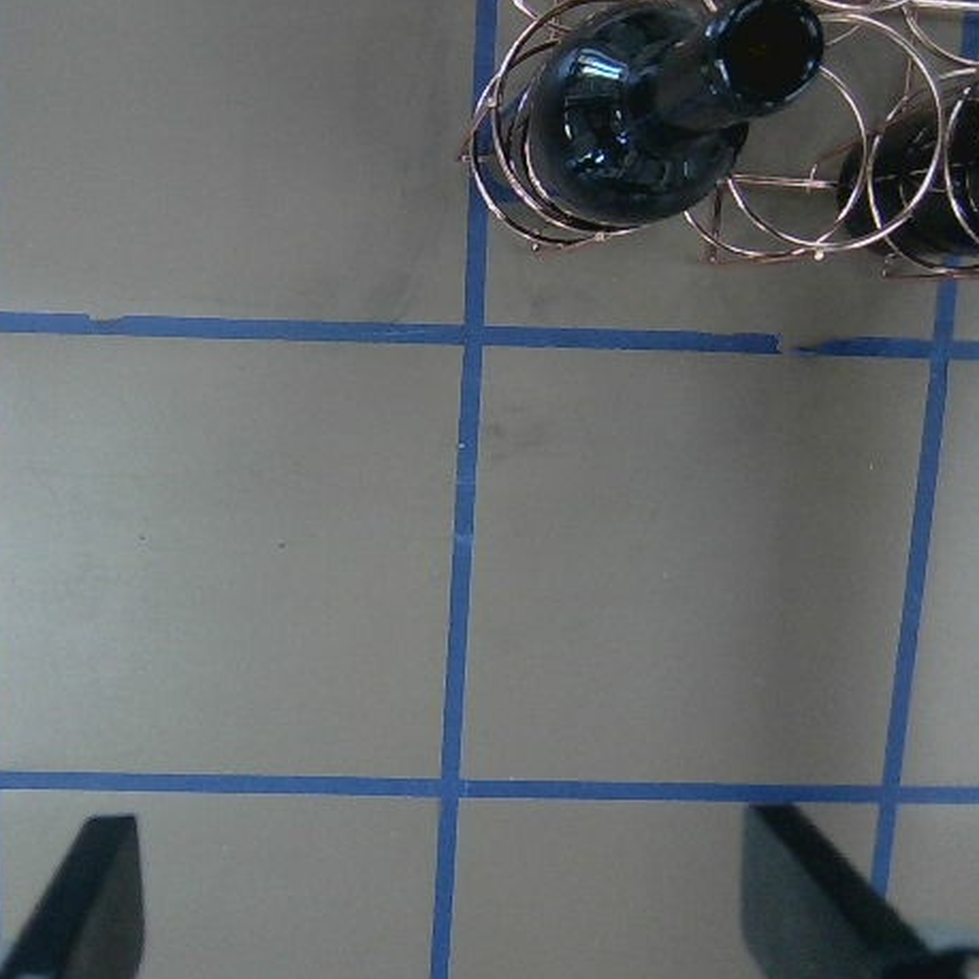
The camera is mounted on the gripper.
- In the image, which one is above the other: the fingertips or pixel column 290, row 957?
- The fingertips appear above pixel column 290, row 957 in the image.
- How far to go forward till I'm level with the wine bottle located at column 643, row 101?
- The wine bottle located at column 643, row 101: 14.2 cm.
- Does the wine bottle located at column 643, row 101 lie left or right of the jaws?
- Looks like right.
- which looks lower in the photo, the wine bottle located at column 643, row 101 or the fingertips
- In the photo, the fingertips appear lower than the wine bottle located at column 643, row 101.
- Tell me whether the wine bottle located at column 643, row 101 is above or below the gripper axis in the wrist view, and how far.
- Roughly 15.4 cm up.
